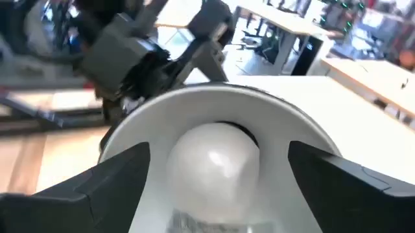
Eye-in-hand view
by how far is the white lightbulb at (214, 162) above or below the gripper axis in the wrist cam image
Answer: Should be 2.0 centimetres down.
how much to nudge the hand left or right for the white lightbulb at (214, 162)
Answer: About 0.5 centimetres to the left, I think.
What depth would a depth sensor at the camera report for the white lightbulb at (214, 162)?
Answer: It's 13.7 centimetres away.
